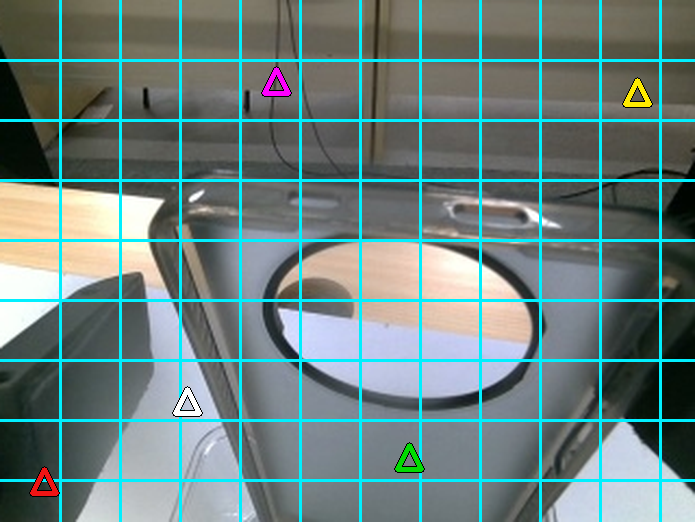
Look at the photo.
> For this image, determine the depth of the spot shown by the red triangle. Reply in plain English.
Looking through the camera, the spot shown by the red triangle is about 6.1 cm away.
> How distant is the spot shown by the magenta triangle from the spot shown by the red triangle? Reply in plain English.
The estimated distance from the spot shown by the magenta triangle to the spot shown by the red triangle is 139.8 cm.
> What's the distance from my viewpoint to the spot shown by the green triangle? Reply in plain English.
From where the picture was taken, the spot shown by the green triangle is about 11.1 cm away.
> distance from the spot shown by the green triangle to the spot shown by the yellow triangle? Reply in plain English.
The spot shown by the green triangle and the spot shown by the yellow triangle sit about 144.9 cm from each other.
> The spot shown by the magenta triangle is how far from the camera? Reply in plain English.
The spot shown by the magenta triangle sits 133.8 cm from the camera.
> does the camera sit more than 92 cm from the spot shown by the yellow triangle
yes
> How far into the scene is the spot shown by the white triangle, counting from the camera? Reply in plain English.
The image puts the spot shown by the white triangle at a depth of 22.2 cm.
